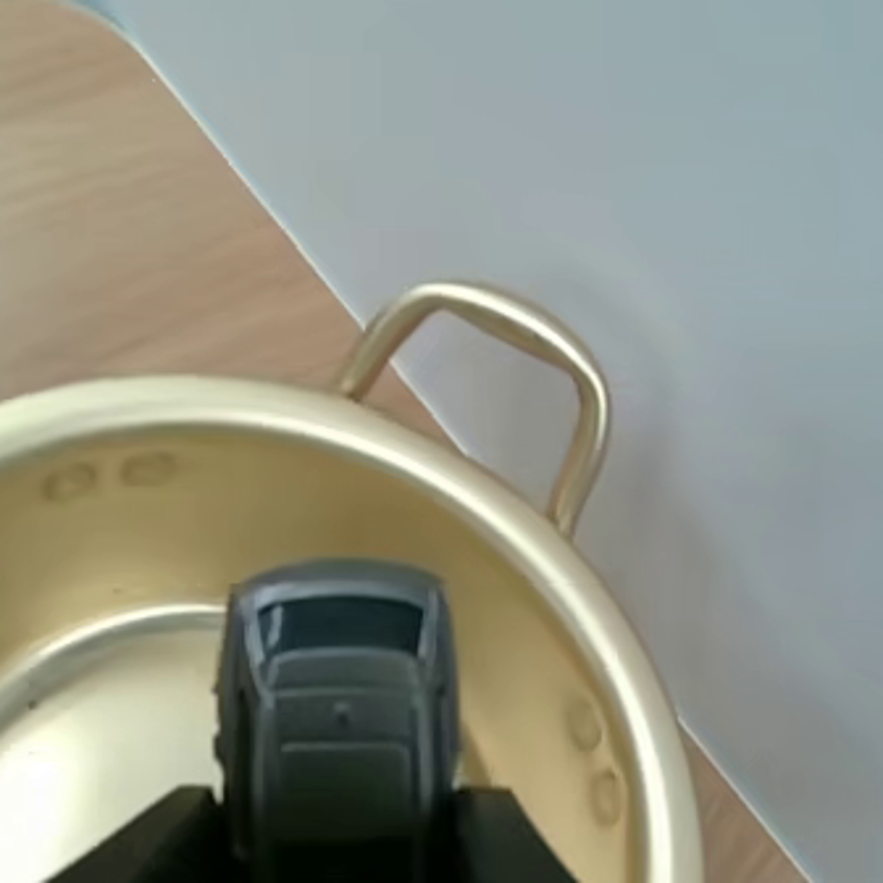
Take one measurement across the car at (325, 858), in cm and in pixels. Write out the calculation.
Actual size: about 2.2 cm
Edge pixels: (234, 861), (431, 856)
Apparent size = sqrt((431 - 234)^2 + (861 - 856)^2) = 197 px
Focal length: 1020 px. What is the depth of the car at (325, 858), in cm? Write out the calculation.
Distance from the camera = focal length * actual size / apparent size = 1020 * 2.2 / 197 = 11.4 cm
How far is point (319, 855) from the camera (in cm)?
10.7
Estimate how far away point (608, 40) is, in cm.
17.9
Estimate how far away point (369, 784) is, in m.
0.11
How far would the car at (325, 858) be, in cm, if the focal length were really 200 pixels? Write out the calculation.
Distance from the camera = focal length * actual size / apparent size = 200 * 2.2 / 197 = 2.2 cm
